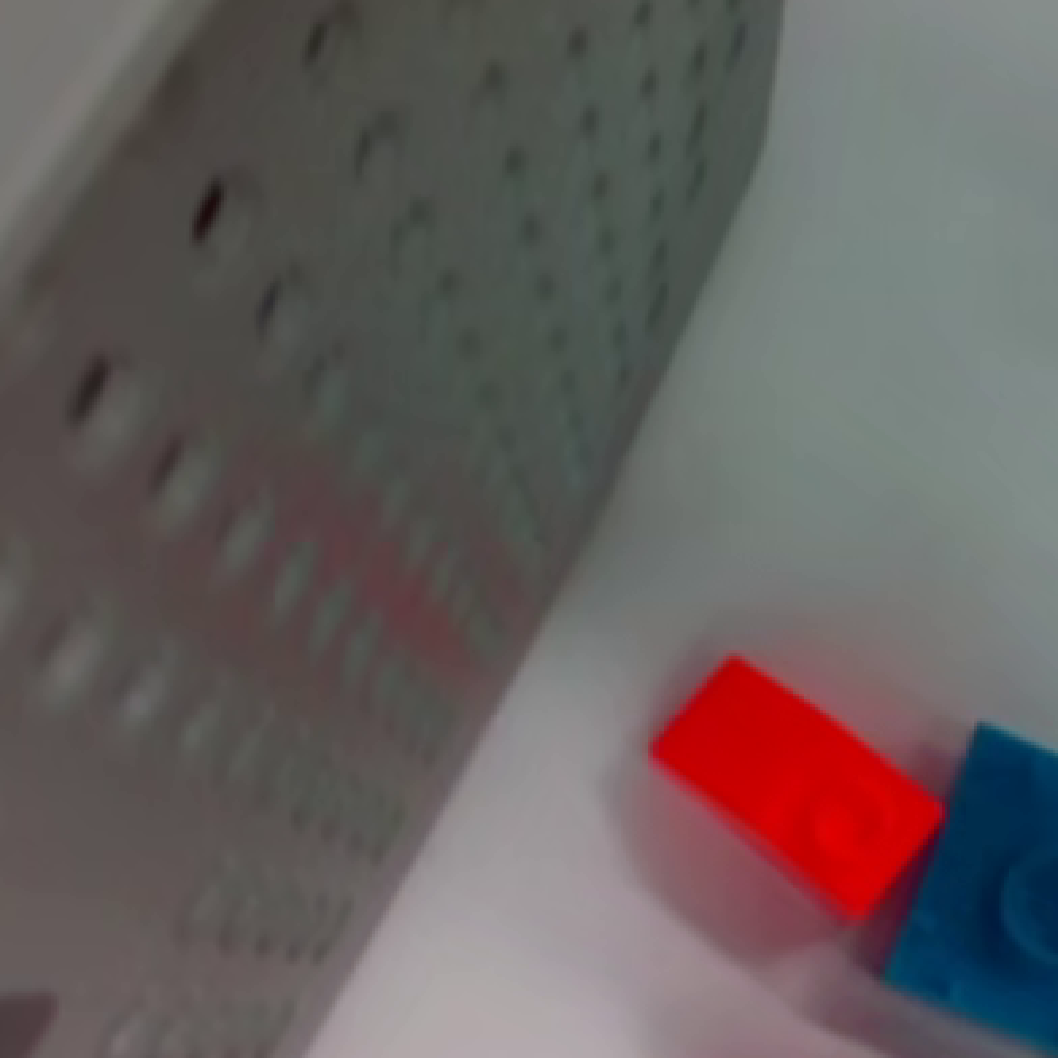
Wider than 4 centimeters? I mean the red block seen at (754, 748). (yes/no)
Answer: no
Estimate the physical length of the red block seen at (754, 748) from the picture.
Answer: 3 centimeters
